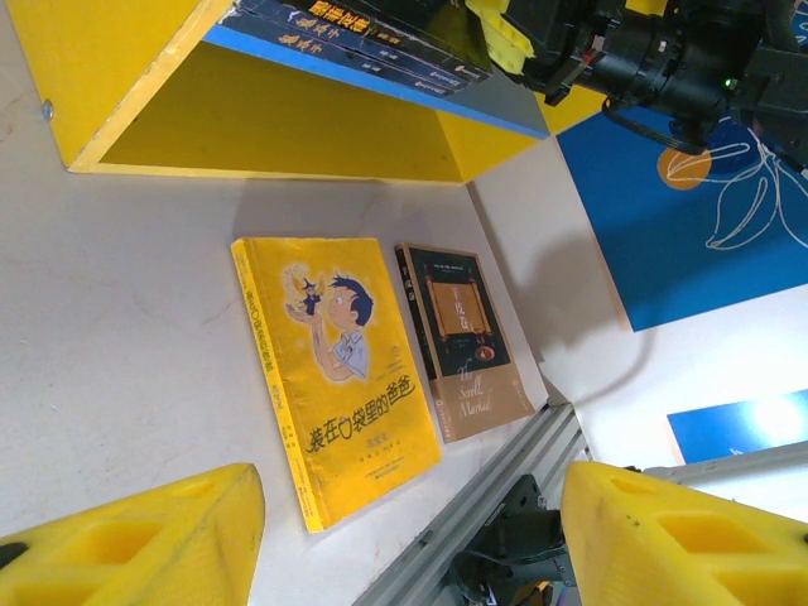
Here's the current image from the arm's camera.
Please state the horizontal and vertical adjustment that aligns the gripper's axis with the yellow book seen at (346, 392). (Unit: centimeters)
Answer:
Shift 4.8 cm left and 15.5 cm down.
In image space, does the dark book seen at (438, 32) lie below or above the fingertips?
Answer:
The dark book seen at (438, 32) appears above the fingertips in the picture.
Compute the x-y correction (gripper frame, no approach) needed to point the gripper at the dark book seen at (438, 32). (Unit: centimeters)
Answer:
You'd move 1.7 cm right and 9.0 cm up.
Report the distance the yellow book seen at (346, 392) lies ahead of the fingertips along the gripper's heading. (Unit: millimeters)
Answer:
Something like 245 mm.
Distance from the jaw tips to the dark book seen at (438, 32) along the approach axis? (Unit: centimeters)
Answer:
Approx. 27.0 cm.
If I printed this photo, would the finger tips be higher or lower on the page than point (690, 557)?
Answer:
In the photo, the finger tips appear higher than point (690, 557).
